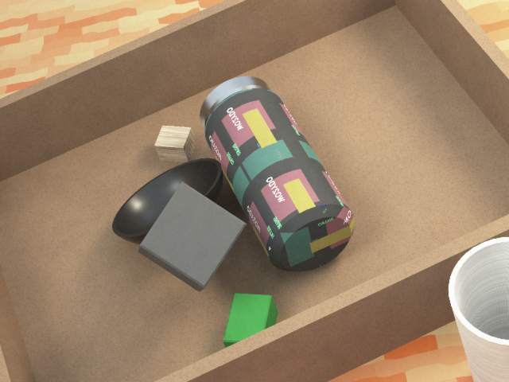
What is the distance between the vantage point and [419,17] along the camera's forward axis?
83.8 centimetres

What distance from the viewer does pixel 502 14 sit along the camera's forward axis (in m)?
0.86

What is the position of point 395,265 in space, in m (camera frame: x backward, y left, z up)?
(-0.726, -0.098, -0.052)

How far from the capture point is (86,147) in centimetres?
85.5

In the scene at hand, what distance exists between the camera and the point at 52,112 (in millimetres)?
821

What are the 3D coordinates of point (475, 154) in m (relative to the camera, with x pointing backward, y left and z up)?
(-0.771, -0.163, 0.027)

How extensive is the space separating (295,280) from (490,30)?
10.90 inches

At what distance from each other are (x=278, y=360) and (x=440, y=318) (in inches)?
4.58

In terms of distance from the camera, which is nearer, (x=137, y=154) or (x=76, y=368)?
(x=76, y=368)

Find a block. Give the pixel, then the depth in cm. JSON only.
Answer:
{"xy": [175, 143], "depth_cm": 81.3}

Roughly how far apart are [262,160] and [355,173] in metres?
0.09

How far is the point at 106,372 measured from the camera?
2.362 ft

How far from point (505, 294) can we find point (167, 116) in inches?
13.46

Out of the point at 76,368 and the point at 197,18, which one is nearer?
the point at 76,368

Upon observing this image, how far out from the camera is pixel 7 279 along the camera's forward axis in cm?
78.7

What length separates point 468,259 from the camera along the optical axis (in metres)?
0.59

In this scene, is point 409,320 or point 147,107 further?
point 147,107

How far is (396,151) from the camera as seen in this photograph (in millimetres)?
788
